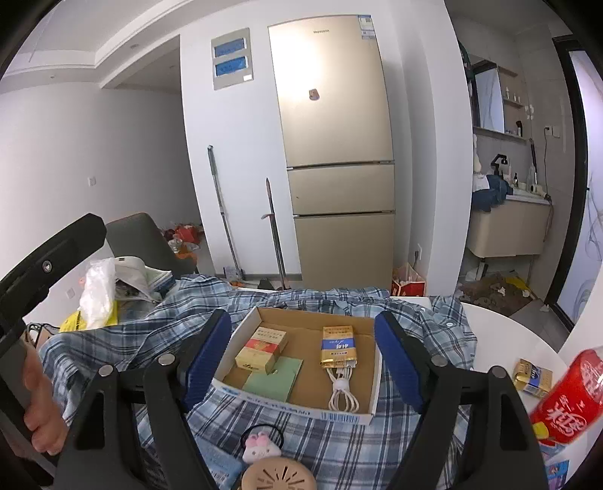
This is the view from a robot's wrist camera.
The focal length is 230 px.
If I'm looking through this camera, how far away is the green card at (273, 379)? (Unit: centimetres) Approximately 31.7cm.
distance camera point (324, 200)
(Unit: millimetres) I'd say 1128mm.
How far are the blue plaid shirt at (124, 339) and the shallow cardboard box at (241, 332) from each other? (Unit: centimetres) Straight line: 25.5cm.
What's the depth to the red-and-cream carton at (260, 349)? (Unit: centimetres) About 35.3cm.
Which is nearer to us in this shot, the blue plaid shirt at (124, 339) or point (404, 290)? Should be the blue plaid shirt at (124, 339).
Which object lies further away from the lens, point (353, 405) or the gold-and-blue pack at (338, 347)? I think the gold-and-blue pack at (338, 347).
